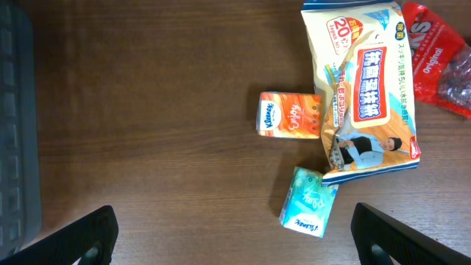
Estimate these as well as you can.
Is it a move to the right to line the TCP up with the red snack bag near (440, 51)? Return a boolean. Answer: True
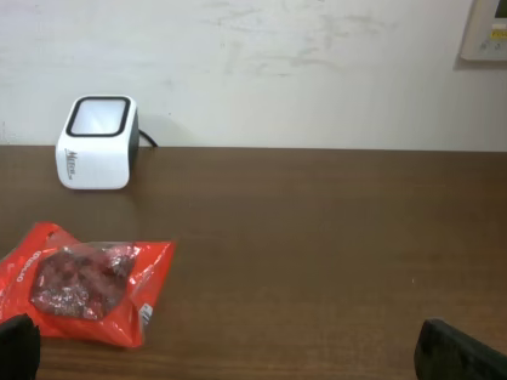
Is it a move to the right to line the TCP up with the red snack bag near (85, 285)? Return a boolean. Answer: False
